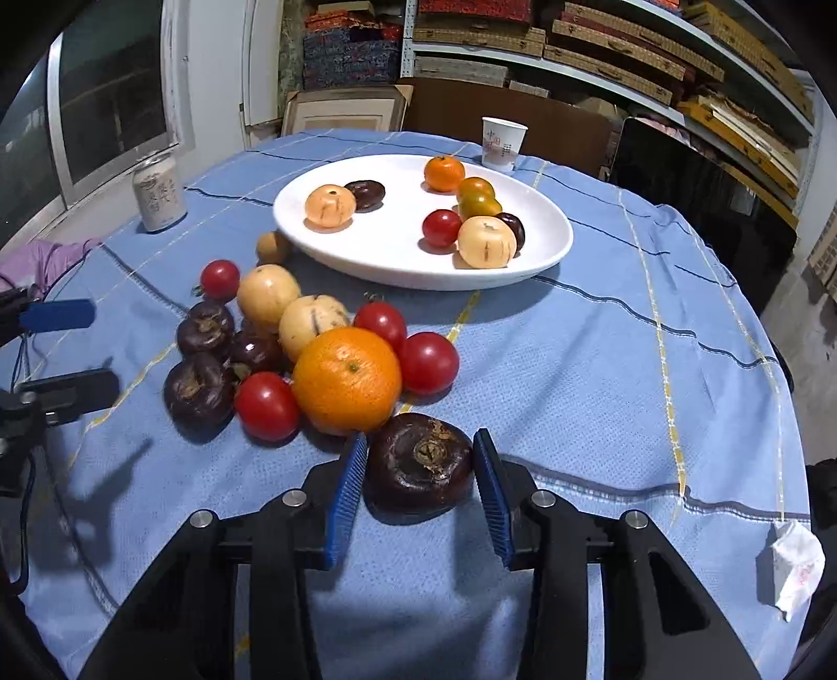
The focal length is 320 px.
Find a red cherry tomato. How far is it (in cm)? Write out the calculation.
Pixel: (428, 357)
Edge pixels: (424, 332), (434, 392)
Size in pixels = sqrt((434 - 424)^2 + (392 - 332)^2) = 61 px
Actual size: about 2.9 cm
Depth = focal length * actual size / size in pixels = 320 * 2.9 / 61 = 15.2 cm
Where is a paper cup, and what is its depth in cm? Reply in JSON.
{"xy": [501, 135], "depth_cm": 39.4}
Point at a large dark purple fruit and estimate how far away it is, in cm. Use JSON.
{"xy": [419, 456], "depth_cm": 11.8}
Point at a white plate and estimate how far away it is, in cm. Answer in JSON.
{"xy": [379, 249], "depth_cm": 23.3}
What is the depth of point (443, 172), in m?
0.300
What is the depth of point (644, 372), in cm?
18.2
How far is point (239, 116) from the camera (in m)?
0.992
